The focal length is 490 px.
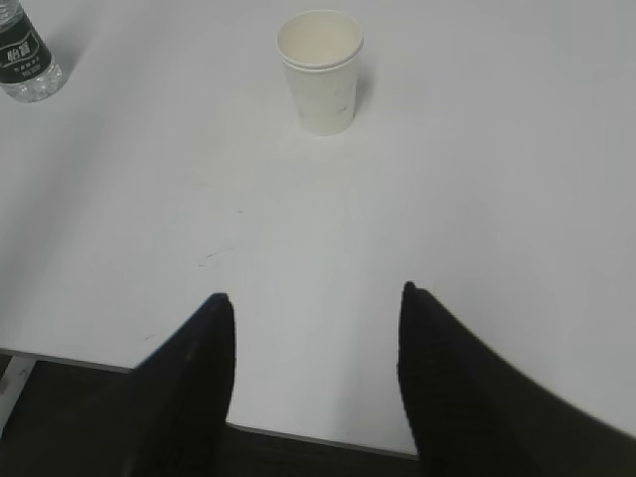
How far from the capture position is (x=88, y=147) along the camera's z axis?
0.474 m

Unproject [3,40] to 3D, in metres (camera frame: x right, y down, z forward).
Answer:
(-0.288, -0.164, 0.446)

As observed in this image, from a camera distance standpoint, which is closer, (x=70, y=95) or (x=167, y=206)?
(x=167, y=206)

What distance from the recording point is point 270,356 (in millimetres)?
345

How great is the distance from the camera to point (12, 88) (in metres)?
0.489

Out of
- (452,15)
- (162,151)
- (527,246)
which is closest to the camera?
(527,246)

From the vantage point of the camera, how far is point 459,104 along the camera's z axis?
0.472m

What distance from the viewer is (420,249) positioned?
38.5 cm

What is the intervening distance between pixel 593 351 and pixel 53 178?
466 millimetres

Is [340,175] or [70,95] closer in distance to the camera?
[340,175]

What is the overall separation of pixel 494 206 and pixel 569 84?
0.171 m

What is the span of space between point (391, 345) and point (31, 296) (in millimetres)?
281

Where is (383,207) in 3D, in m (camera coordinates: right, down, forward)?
(0.053, -0.011, 0.411)

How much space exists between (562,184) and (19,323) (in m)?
0.446

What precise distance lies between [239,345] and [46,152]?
287 millimetres

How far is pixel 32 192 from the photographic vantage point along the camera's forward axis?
0.447 meters

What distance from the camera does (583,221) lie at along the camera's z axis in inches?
15.31

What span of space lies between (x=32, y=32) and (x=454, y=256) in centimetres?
44.1

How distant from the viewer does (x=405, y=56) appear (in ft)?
1.704

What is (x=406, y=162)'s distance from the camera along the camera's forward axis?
43.7 cm

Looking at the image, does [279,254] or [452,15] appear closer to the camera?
[279,254]

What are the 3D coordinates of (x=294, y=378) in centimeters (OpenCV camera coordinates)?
(-1.8, 10.8, 33.6)

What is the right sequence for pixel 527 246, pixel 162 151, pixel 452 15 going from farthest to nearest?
pixel 452 15
pixel 162 151
pixel 527 246
